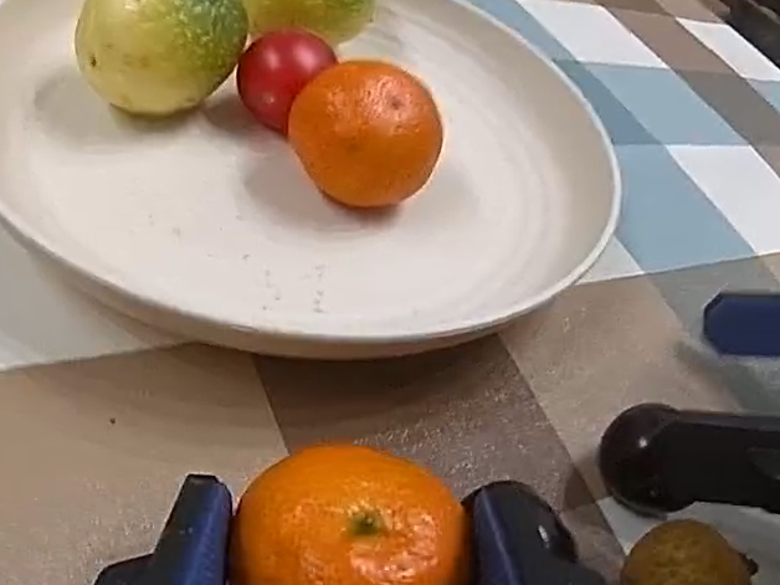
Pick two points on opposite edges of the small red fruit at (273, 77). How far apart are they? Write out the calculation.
Physical size ≈ 3.5 cm
Endpoints: (248, 113), (308, 31)
Apparent size = √((308 - 248)² + (113 - 31)²) = 102 px
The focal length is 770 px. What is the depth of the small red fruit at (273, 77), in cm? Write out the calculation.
Distance = focal length × physical size / apparent size = 770 × 3.5 / 102 = 26.4 cm
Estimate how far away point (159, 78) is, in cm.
23.2
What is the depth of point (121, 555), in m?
0.158
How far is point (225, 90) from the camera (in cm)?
27.8
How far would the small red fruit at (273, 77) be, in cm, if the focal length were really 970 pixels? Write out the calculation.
Distance = focal length × physical size / apparent size = 970 × 3.5 / 102 = 33.3 cm
